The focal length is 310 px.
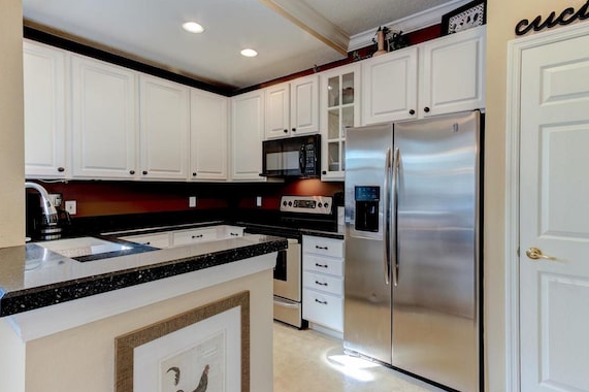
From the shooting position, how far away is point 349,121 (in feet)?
9.10

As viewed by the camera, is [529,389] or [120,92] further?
[120,92]

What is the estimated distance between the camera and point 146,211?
3416 millimetres

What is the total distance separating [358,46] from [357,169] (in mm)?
1292

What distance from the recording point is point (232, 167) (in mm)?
3717

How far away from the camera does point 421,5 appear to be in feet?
7.61

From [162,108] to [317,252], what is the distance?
2.05 metres

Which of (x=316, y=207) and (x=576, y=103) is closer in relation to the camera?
(x=576, y=103)

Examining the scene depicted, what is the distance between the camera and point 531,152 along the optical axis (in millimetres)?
1644

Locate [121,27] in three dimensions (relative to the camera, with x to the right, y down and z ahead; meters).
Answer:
(-1.32, -1.29, 2.41)

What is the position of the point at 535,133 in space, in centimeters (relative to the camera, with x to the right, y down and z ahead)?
(131, -34, 163)

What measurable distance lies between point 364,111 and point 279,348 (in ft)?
6.76

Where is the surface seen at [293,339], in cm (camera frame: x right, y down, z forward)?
(0, 123, 272)

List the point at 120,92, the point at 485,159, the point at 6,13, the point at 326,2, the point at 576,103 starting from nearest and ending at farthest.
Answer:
the point at 6,13 → the point at 576,103 → the point at 485,159 → the point at 326,2 → the point at 120,92

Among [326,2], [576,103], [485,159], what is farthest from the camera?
[326,2]

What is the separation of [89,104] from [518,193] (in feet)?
10.4

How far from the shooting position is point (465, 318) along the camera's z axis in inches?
73.5

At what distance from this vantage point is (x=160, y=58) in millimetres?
2992

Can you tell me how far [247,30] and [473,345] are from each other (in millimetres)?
2678

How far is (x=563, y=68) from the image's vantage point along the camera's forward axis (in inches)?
60.7

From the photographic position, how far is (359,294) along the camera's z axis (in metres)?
2.37

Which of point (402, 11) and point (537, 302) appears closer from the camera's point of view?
point (537, 302)

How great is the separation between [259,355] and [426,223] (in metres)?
1.37
